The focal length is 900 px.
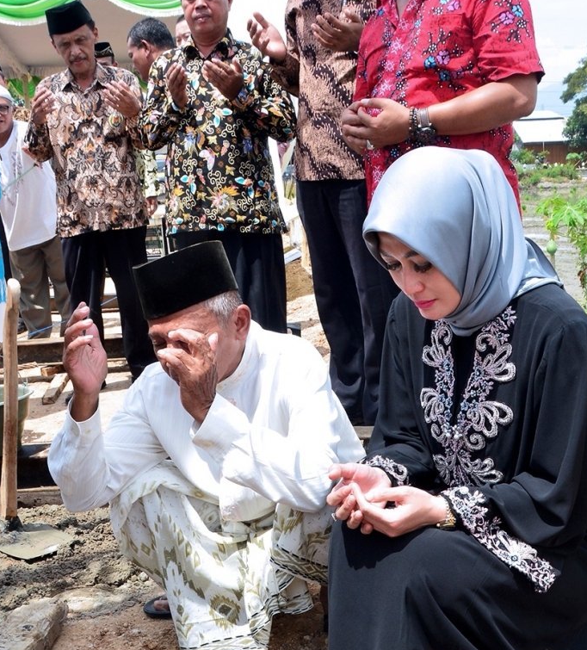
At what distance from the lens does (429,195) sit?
2201 millimetres

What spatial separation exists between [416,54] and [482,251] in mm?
1302

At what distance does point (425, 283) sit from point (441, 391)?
355 mm

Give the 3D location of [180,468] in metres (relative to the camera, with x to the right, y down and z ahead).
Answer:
(-0.36, 0.46, 2.88)

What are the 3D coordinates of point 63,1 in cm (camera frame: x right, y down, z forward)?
(-270, -379, 1054)

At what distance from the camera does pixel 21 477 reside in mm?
3929

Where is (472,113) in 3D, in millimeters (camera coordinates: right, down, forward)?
(615, -726, 3074)

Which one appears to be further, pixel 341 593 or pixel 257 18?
pixel 257 18

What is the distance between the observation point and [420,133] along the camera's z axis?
3.17 m

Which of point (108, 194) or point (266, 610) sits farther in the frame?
point (108, 194)

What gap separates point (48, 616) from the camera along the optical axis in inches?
116

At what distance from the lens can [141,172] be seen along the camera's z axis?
6.34 metres

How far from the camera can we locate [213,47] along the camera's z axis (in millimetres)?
4425

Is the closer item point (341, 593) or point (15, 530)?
point (341, 593)

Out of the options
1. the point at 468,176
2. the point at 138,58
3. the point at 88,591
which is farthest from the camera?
the point at 138,58

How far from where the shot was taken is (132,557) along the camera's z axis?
2912 mm

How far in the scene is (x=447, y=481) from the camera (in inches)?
98.8

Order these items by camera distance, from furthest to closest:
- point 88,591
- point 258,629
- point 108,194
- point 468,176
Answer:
point 108,194 > point 88,591 > point 258,629 > point 468,176

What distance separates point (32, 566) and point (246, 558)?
4.27 feet

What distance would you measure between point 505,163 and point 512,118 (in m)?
0.23

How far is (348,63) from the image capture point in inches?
156

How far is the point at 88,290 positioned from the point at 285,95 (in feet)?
7.10

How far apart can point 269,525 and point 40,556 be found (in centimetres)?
135
